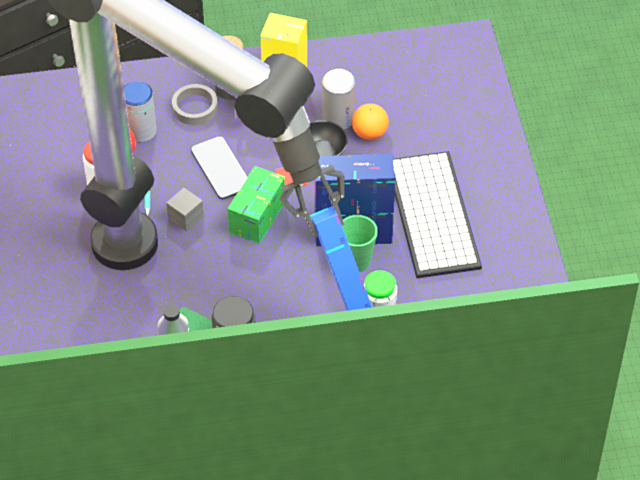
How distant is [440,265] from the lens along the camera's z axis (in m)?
3.696

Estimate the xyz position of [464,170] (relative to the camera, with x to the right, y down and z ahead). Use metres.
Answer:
(0.294, -0.142, 3.867)

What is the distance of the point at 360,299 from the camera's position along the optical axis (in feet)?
11.214

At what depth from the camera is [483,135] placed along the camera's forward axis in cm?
392.5

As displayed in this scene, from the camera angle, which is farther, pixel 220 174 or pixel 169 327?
pixel 220 174

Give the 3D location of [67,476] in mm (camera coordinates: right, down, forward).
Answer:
(-453, 424, 3406)

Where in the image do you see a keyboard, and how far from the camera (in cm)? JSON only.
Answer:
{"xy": [434, 216], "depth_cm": 377.5}

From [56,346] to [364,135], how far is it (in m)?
0.776

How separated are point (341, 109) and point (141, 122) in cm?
40.8

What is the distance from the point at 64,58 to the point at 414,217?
1.239 m

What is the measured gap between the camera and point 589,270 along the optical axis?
4809 mm

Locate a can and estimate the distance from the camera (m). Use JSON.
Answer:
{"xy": [339, 97], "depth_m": 3.850}

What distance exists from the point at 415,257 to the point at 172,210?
48.9 centimetres

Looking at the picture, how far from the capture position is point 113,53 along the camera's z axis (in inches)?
129.69

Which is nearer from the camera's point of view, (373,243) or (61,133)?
(373,243)

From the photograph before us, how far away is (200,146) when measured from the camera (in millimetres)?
3898

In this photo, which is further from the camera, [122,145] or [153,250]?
[153,250]

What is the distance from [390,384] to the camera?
10.949 ft

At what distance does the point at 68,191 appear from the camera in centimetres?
383.6
